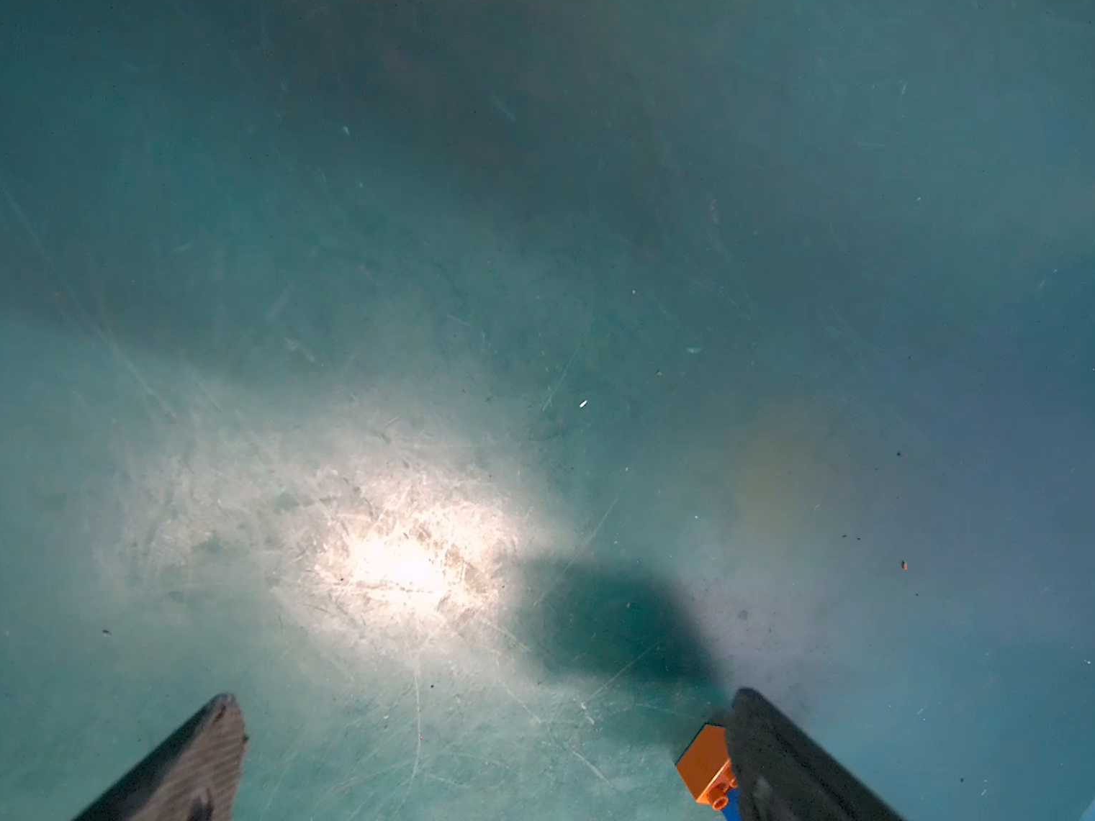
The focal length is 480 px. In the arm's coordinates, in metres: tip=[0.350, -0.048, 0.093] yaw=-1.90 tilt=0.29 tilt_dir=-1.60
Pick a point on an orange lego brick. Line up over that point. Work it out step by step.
Orange lego brick: at (706, 768)
Going straight down, the gripper lands at: (422, 479)
Error right in the image ≈ 0.145 m
Error up in the image ≈ -0.186 m
Image right, in the arm's axes = (cos(yaw), sin(yaw)) = (cos(-1.90), sin(-1.90)) = (-0.323, -0.946)
Image up, in the arm's axes = (-sin(yaw), cos(yaw)) = (0.946, -0.323)
Move = error right · image right + error up · image up = 0.145 · (-0.323, -0.946) + (-0.186) · (0.946, -0.323) = (-0.223, -0.077) m
Target = tip + move = (0.350, -0.048) + (-0.223, -0.077) = (0.127, -0.125) m
Distance to move = √((-0.223)² + (-0.077)²) = 0.236 m
Lined up before moving (within 0.02 m)? 0.236 ≥ 0.02, so no
